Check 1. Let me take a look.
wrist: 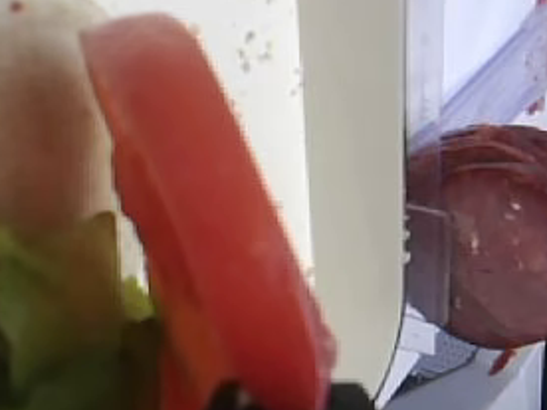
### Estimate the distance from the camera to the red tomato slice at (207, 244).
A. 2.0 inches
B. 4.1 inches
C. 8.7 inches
B.

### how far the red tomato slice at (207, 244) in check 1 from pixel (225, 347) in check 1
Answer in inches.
0.4 inches

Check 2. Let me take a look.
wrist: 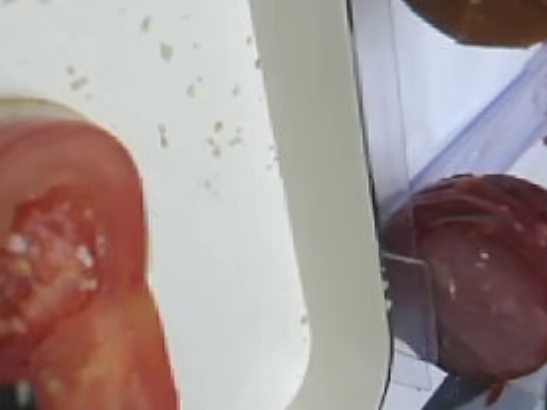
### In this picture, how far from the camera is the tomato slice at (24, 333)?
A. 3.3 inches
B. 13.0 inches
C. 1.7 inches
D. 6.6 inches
D.

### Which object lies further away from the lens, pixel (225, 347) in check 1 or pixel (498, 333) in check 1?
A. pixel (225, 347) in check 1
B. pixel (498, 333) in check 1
B.

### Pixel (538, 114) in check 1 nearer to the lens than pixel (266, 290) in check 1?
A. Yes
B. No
B.

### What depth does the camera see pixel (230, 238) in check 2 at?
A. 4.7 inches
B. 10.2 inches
B.

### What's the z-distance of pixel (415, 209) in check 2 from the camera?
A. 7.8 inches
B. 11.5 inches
B.

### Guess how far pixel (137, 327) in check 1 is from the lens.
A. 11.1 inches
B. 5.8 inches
B.

